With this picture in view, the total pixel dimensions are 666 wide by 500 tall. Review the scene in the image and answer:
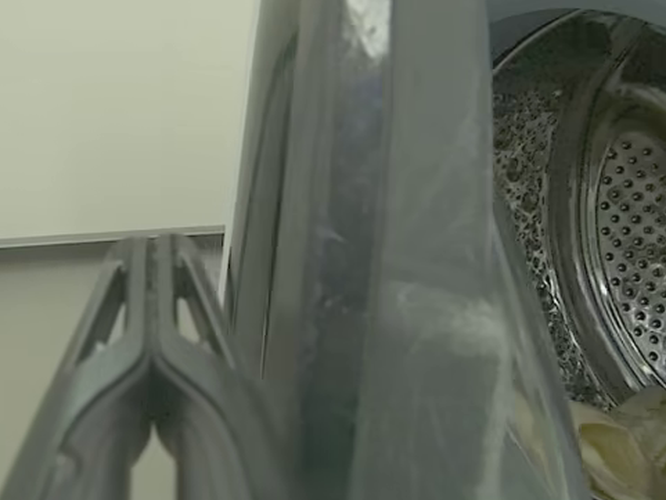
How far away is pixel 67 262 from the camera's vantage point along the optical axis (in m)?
1.393

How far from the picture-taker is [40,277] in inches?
51.68

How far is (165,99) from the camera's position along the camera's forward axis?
52.07 inches

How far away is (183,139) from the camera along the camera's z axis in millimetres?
1382

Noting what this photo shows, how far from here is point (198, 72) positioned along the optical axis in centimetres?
133.5

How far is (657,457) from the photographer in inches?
20.71
